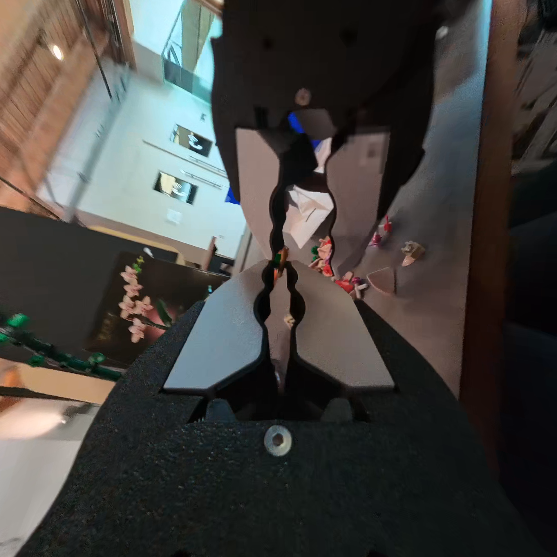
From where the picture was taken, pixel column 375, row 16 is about 7.7 centimetres away.
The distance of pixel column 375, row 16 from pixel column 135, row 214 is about 523.1 centimetres.
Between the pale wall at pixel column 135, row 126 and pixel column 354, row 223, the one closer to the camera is pixel column 354, row 223.
